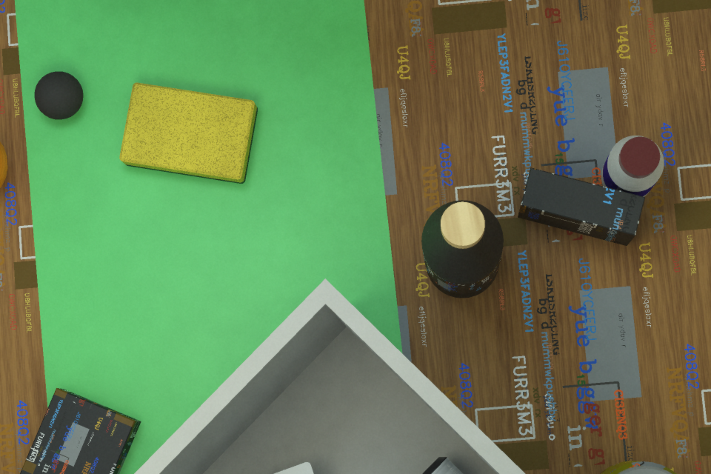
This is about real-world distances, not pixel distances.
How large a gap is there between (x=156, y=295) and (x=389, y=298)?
7.51 inches

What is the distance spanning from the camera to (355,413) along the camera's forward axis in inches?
53.51

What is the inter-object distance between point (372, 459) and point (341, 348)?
0.304ft

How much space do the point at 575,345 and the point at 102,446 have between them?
0.387m

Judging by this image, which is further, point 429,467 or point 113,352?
point 113,352

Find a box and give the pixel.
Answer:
(581, 207)

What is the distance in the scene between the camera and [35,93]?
137.9 centimetres

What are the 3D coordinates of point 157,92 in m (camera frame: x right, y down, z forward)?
(-0.162, -0.118, 1.379)

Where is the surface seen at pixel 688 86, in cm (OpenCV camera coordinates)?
(27.2, -12.3, 138.0)

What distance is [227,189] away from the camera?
1392 millimetres

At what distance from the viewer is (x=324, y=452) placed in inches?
53.42

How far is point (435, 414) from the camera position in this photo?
4.446 feet

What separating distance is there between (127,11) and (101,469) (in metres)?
0.381

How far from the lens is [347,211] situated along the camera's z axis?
1383 mm

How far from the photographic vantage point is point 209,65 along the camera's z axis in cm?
140.6

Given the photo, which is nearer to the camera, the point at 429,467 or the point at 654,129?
the point at 429,467

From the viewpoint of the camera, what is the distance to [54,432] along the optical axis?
4.421 ft
